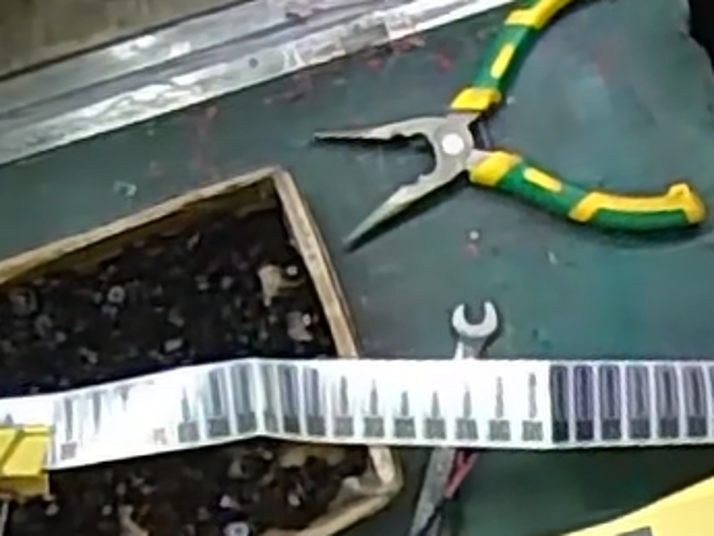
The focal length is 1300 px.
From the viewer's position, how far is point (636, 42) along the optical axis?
21.41 inches

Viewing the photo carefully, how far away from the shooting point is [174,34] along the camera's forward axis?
0.594 meters

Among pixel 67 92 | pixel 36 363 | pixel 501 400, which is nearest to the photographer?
pixel 501 400

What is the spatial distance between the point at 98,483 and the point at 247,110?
167mm

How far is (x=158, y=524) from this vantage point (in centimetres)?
52.3

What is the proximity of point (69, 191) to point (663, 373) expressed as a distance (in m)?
0.258

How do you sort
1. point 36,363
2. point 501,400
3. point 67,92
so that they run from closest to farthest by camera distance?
1. point 501,400
2. point 36,363
3. point 67,92

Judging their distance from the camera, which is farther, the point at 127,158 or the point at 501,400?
the point at 127,158

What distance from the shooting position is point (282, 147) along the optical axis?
21.93 inches

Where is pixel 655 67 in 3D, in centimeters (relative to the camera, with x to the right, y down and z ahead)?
(12.6, -8.5, 54.3)

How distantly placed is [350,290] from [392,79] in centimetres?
9.2

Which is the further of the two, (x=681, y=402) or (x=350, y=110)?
(x=350, y=110)

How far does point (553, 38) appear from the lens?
0.546 m

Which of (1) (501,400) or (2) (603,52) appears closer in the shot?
(1) (501,400)

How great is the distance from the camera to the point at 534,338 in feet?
1.747

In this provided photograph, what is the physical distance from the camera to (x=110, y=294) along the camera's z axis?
53.2cm

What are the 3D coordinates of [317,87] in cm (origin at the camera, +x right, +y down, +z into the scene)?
(-1.7, -7.8, 56.0)

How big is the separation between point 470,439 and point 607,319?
0.304 ft

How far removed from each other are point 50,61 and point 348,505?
0.817 feet

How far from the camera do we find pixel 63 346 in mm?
532

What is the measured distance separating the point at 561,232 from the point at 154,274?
0.169m

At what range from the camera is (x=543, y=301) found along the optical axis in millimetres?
537

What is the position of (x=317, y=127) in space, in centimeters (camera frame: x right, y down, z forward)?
(-1.7, -6.1, 55.7)
